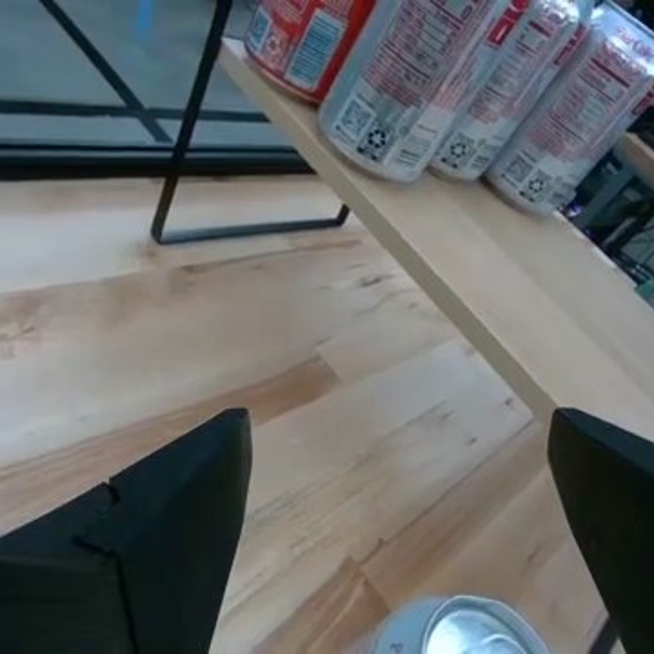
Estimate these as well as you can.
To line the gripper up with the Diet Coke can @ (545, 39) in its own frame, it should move 82 mm right and 89 mm up.
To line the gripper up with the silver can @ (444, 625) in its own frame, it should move 19 mm right and 89 mm down.
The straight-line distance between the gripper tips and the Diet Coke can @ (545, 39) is 239 mm.
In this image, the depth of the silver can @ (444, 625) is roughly 175 mm.
